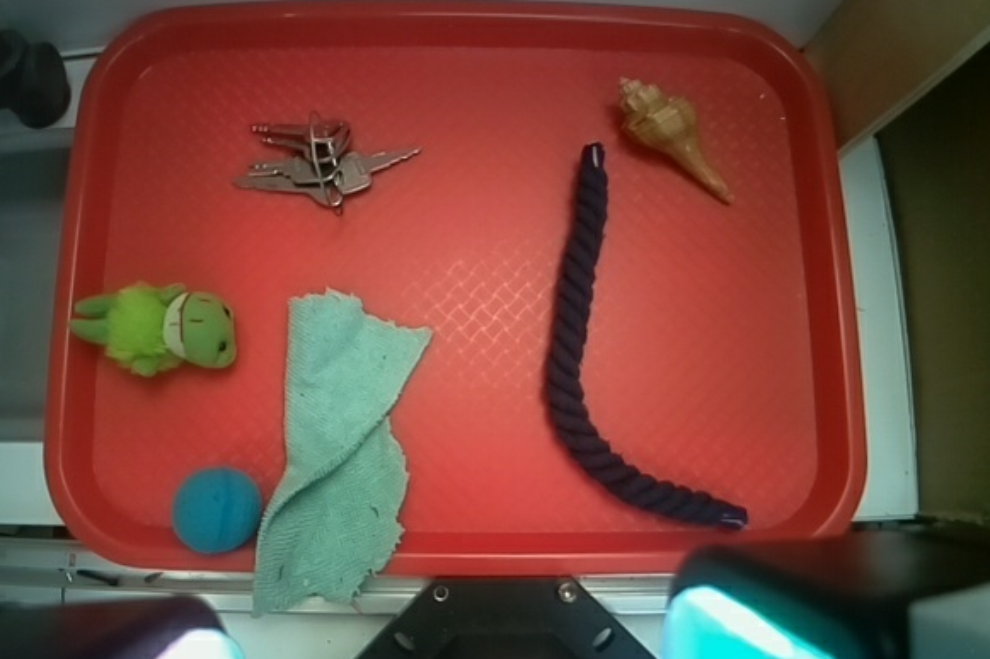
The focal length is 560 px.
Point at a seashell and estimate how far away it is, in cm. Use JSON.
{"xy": [675, 137], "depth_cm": 27.3}
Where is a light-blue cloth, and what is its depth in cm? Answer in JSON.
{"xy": [345, 448], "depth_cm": 26.3}
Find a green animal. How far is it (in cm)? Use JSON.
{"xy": [155, 327], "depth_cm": 25.2}
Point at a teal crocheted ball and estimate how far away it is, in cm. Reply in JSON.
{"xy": [217, 506], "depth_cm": 24.5}
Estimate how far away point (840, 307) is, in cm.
27.0
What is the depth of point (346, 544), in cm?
25.7
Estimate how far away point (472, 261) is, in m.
0.28
